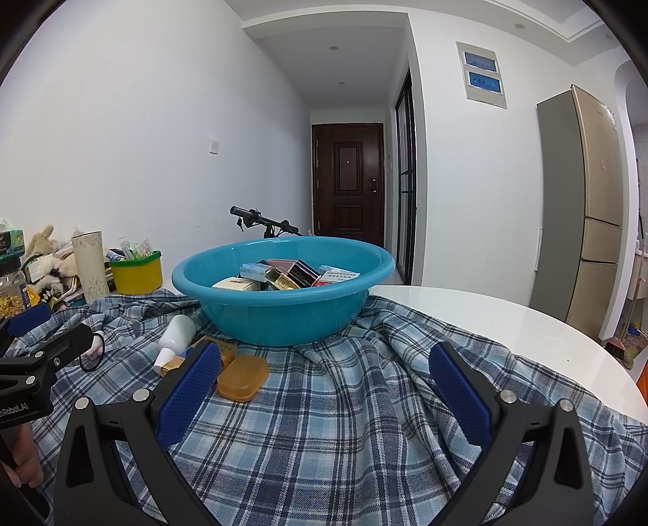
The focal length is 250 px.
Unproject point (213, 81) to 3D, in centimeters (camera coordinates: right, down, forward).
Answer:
(-65.2, -113.2, 105.8)

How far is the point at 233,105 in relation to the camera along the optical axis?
4.409ft

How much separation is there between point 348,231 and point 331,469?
4.12 metres

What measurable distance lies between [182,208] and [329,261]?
94.0 cm

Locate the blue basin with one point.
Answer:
[284, 312]

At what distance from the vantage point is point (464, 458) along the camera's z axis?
0.390ft

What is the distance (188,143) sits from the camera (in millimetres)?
1009

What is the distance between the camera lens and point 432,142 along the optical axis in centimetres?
125.6

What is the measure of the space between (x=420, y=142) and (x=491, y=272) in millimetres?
995

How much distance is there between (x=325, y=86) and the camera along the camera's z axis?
8.640 ft

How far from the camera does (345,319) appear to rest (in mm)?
313

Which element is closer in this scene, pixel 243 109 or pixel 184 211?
pixel 184 211

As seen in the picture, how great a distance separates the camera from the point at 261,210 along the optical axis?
6.711ft

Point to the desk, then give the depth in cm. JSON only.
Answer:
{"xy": [466, 312], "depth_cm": 39.1}

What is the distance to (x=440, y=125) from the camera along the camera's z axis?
121.2cm

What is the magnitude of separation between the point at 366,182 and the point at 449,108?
2742mm

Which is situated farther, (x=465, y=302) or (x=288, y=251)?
(x=288, y=251)

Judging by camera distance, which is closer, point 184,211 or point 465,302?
point 465,302

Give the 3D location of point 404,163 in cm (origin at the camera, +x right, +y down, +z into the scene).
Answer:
(91.7, -120.5, 251.8)

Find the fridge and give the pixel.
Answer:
(587, 202)
